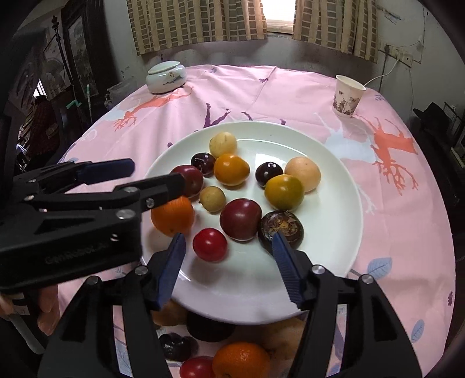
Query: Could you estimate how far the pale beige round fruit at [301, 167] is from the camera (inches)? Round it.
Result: 8in.
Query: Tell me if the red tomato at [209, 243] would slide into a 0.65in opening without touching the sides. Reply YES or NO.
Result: NO.
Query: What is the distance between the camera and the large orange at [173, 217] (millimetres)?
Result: 158mm.
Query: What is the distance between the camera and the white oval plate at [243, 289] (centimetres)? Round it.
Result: 15cm.
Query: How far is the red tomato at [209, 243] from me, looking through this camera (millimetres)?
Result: 152mm.
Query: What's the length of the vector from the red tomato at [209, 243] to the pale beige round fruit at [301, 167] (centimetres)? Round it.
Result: 13cm.
